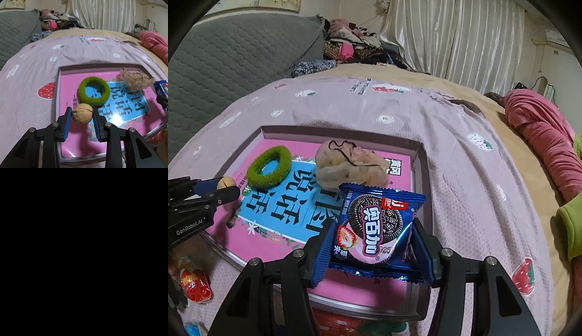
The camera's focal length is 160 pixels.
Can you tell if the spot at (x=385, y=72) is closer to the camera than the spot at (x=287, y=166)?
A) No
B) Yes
A
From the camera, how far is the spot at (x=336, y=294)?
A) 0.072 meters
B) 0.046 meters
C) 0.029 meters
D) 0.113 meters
D
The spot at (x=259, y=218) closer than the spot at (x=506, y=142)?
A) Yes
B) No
A
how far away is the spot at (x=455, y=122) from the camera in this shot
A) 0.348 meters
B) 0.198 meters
A
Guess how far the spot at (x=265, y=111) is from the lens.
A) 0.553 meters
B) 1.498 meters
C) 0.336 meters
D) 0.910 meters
C
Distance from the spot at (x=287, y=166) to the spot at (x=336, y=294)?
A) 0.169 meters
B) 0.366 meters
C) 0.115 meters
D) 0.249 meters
A
